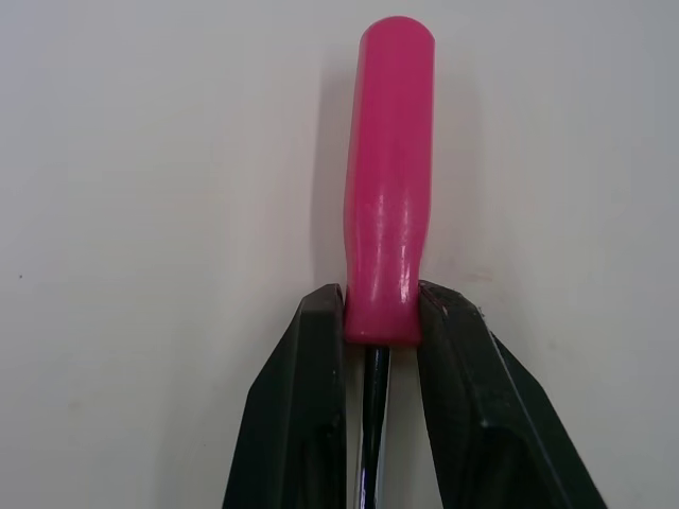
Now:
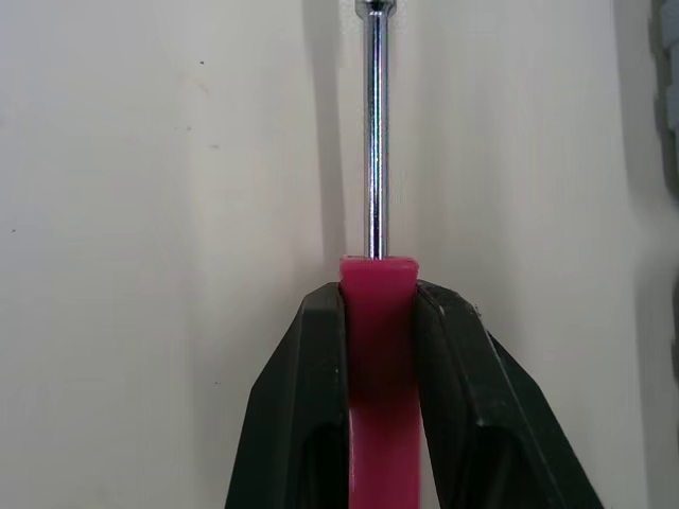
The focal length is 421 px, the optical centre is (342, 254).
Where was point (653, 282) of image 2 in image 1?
out of view
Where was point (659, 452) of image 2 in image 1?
out of view
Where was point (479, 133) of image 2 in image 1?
out of view
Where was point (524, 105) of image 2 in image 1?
out of view
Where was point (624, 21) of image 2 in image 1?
out of view
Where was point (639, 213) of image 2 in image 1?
out of view
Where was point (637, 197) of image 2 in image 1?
out of view
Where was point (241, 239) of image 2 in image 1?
out of view
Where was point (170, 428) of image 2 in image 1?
out of view
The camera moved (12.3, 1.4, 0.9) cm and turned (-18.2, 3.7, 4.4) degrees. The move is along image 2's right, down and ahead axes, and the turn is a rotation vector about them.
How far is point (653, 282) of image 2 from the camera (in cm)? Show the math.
In image 1: out of view, so can't triangulate
Depth ≈ 11.5 cm
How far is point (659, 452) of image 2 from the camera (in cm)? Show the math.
In image 1: out of view, so can't triangulate
Depth ≈ 11.0 cm
